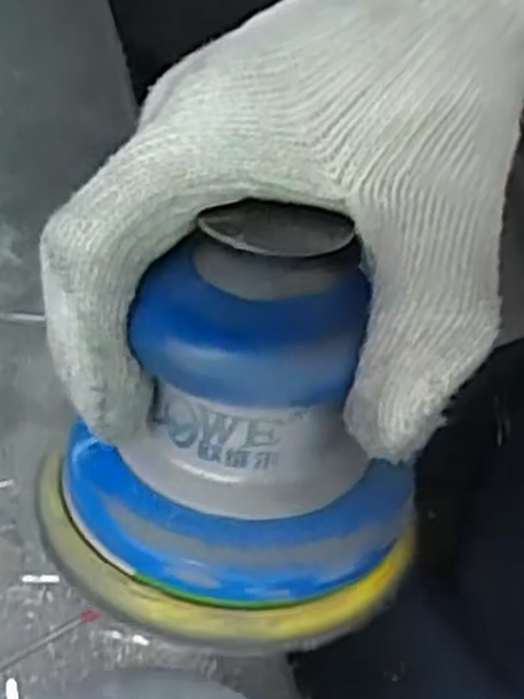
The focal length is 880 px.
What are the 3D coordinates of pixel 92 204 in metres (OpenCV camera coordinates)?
(-0.039, -0.032, 0.201)

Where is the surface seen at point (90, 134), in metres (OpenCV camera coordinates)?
(-0.095, -0.117, 0.494)

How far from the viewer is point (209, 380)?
204 mm

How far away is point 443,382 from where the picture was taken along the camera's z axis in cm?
19.9

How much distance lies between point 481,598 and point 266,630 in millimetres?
242

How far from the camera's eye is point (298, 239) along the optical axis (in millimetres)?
220

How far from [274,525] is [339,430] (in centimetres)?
3.0

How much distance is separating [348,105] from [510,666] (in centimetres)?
31.3

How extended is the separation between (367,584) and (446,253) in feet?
0.291

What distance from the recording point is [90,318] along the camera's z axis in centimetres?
20.1

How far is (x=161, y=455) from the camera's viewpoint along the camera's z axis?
0.756ft

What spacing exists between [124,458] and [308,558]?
0.055m

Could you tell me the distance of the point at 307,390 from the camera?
0.205 m

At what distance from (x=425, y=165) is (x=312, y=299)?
4.0 centimetres

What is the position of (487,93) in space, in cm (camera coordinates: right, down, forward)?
(5.3, -6.0, 22.9)

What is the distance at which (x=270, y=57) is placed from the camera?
22.2 centimetres

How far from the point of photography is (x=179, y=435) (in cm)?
22.6

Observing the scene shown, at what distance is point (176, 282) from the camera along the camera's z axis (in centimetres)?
21.1
